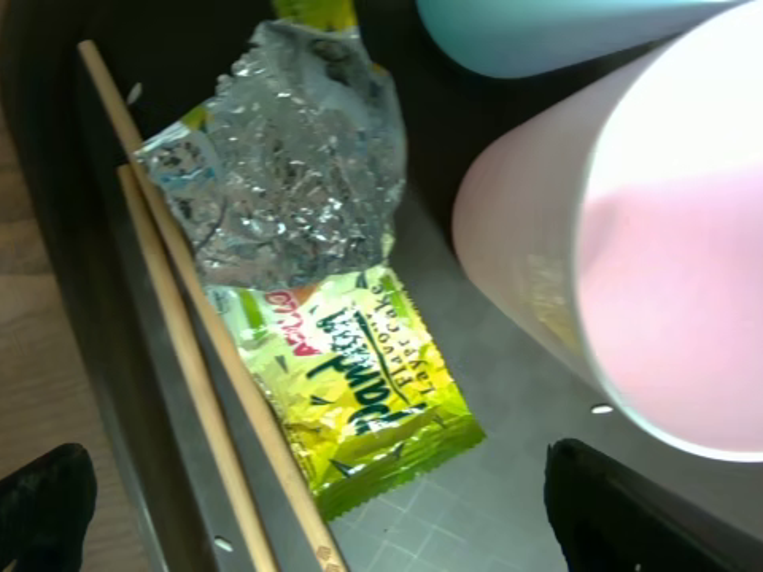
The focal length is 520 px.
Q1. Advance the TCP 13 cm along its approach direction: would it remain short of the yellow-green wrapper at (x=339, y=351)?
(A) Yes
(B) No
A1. B

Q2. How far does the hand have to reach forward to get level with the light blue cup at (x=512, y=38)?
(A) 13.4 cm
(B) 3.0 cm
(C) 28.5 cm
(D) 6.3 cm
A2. D

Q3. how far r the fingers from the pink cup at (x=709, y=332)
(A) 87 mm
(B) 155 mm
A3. A

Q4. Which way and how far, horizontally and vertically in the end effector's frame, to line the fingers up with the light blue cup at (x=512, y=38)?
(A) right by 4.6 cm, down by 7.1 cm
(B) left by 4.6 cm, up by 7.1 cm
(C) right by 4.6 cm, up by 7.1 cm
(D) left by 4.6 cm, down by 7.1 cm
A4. C

